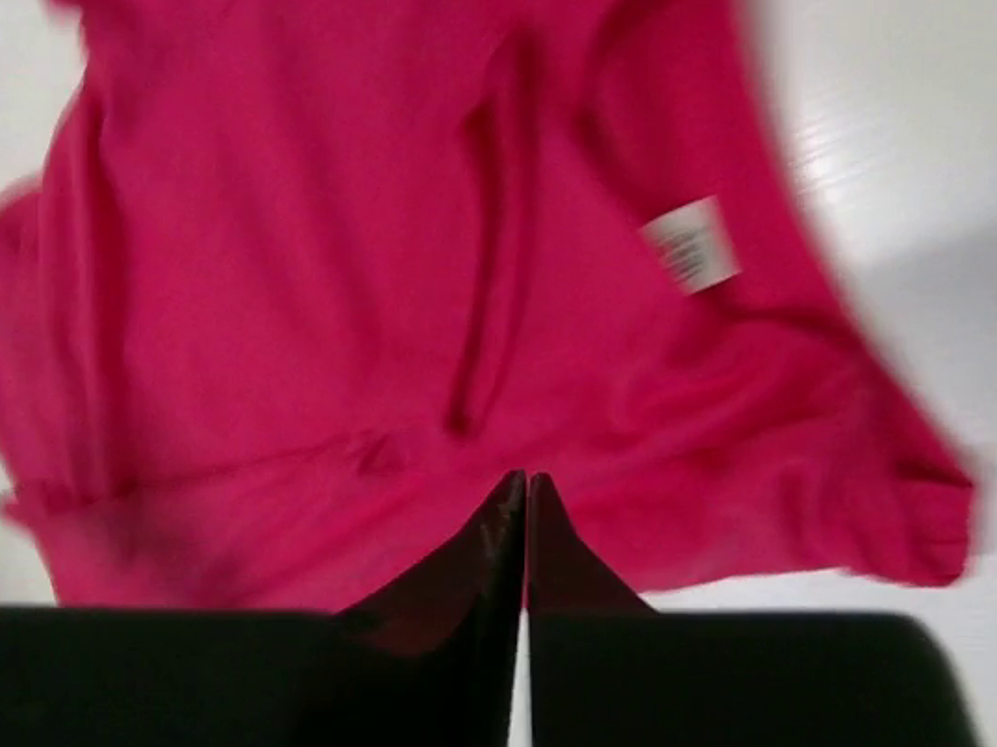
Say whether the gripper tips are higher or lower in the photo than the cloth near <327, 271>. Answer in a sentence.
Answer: The gripper tips are lower in the photo.
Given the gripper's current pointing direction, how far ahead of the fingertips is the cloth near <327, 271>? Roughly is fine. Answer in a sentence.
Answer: In the pointing direction, the distance still to close between the jaws and the cloth near <327, 271> is 15 cm.
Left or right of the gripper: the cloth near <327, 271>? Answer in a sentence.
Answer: The lateral correction needed for the cloth near <327, 271> is to the left.
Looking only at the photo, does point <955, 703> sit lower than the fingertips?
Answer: Yes.
